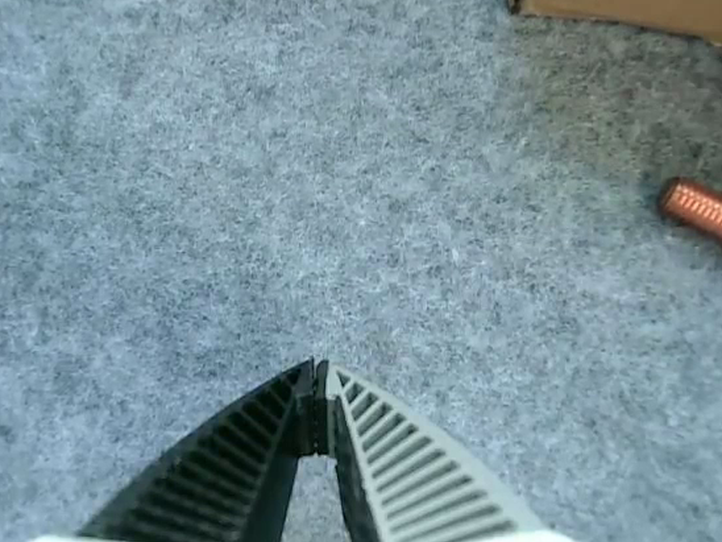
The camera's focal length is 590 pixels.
Hey, which is nearer the camera, the surface at (276, 430) or the surface at (214, 102)?
Answer: the surface at (276, 430)
What distance separates the surface at (468, 298) from the surface at (573, 338)? A rough figure will do. Don't use digits.
Answer: one inch
Please tell me the depth of the surface at (626, 478) as seen from the camera. A rough figure will do. Don't use digits.
Answer: five inches
For the log: distance between the surface at (626, 478) and the surface at (214, 102)? A rough figure will do. Don't use digits.
Answer: five inches
